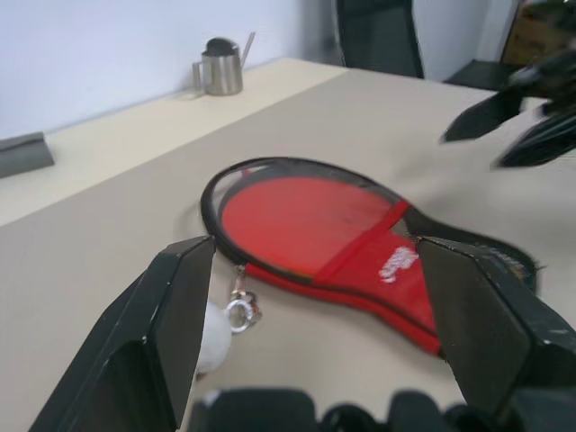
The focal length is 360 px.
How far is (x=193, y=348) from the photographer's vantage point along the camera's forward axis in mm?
79

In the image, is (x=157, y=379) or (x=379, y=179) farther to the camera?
(x=379, y=179)

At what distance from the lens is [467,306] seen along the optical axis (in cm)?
7.7

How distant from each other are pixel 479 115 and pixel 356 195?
0.12m

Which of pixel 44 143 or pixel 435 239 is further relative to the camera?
pixel 44 143

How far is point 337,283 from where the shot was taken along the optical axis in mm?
244

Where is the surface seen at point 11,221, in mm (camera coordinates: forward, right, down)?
(342, -274, 4)

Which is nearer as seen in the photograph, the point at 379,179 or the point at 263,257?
the point at 263,257

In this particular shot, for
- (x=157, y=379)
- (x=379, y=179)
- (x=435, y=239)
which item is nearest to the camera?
(x=157, y=379)

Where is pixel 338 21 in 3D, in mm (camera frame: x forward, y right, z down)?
(893, 127, -504)

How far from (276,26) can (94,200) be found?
0.67 metres

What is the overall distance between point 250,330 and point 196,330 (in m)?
0.15

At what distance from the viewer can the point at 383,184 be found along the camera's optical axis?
374 mm

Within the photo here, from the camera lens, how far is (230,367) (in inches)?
8.13

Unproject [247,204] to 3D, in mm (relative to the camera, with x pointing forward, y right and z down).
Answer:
(334, -40, -12)

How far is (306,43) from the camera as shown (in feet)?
3.01

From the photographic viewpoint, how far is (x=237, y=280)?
0.857 ft

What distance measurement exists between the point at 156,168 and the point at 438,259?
1.252 feet

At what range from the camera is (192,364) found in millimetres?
78

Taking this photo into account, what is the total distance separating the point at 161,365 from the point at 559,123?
25.0 centimetres

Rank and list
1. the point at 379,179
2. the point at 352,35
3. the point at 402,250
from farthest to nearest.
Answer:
1. the point at 352,35
2. the point at 379,179
3. the point at 402,250

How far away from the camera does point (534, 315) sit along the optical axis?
0.06 m

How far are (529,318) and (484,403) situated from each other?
0.02 m
